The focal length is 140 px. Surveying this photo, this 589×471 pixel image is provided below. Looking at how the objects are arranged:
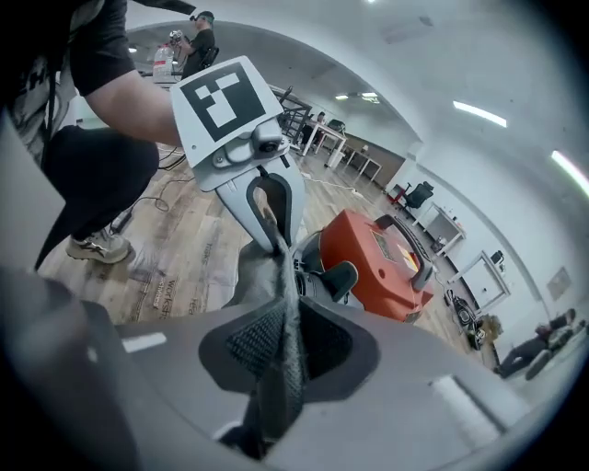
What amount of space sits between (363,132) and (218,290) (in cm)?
698.7

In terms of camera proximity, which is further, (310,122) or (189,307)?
(310,122)

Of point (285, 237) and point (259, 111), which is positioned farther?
point (285, 237)

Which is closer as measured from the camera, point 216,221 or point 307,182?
point 216,221

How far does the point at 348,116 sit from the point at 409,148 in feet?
10.107

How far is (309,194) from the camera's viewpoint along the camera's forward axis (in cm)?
133.7

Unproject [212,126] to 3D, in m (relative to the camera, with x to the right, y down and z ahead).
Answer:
(-0.073, -0.093, 0.096)

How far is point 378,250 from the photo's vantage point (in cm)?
17.9

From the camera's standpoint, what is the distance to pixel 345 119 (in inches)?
195.77

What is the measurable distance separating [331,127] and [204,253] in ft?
11.123

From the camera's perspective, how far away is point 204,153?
0.332 ft

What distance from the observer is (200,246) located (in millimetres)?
519

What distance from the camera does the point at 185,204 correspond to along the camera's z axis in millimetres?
629

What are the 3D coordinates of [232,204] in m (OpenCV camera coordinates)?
(-0.065, -0.028, 0.138)

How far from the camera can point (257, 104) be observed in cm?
9.8

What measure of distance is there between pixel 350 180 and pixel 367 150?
145.83 inches

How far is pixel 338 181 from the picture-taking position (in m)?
2.258
